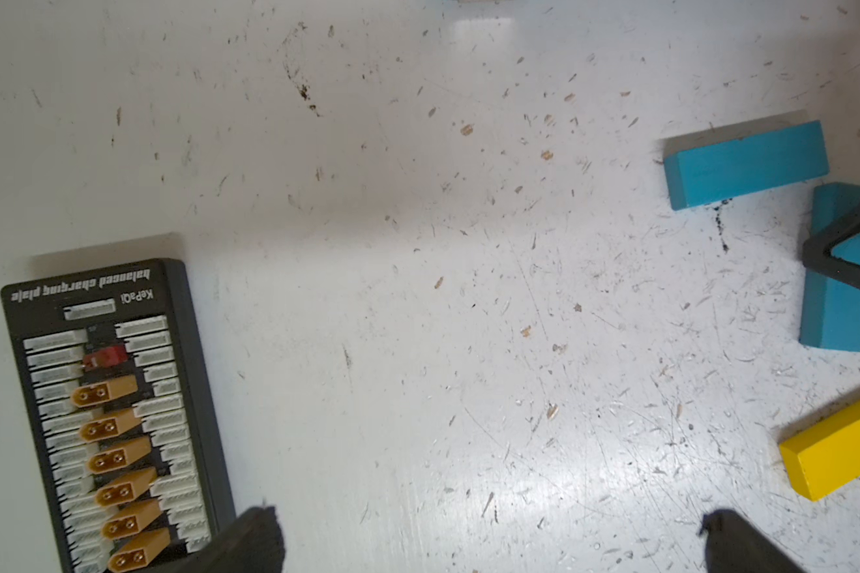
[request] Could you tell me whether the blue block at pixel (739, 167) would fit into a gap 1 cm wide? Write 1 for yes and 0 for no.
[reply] 0
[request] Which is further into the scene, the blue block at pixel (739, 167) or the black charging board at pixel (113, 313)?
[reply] The blue block
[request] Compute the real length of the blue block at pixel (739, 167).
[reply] 9.2 cm
